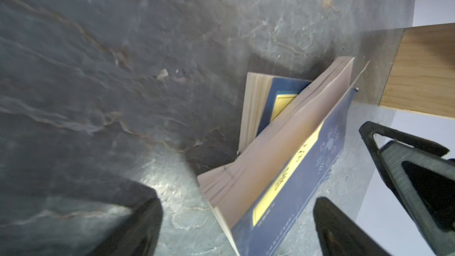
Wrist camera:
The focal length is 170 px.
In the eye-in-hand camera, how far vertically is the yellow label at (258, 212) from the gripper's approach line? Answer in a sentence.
I'd say 0.6 inches down.
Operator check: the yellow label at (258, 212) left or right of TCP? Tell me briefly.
Right, as far as I can tell.
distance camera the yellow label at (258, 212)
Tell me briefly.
4.3 inches from the camera.
